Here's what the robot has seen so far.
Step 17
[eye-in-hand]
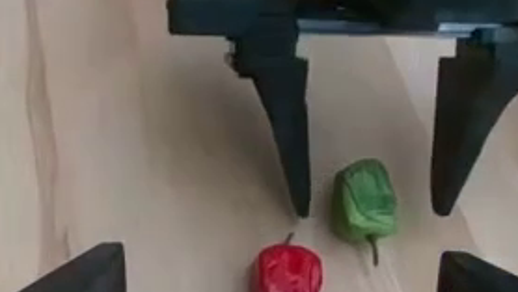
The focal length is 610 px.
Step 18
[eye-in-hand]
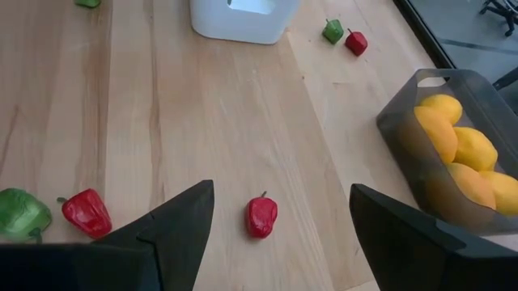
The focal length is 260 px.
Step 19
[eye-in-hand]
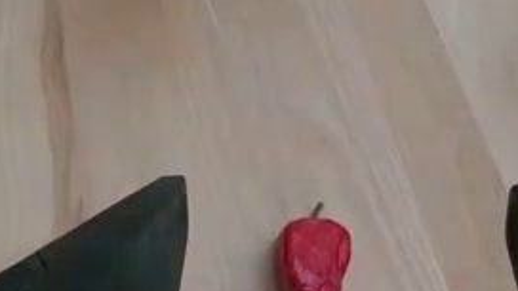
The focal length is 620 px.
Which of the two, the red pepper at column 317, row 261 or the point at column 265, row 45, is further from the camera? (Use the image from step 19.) point at column 265, row 45
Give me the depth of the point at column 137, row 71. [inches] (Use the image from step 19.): 10.9
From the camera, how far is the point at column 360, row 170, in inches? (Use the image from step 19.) 10.9
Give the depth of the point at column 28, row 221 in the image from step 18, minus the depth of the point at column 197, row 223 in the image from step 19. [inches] -2.8
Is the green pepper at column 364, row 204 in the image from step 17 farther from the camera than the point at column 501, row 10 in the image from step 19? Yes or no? no
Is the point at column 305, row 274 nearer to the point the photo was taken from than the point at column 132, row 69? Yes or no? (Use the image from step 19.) yes
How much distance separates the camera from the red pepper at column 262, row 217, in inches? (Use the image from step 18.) 9.0
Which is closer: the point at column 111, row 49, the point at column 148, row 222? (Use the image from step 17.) point at column 148, row 222
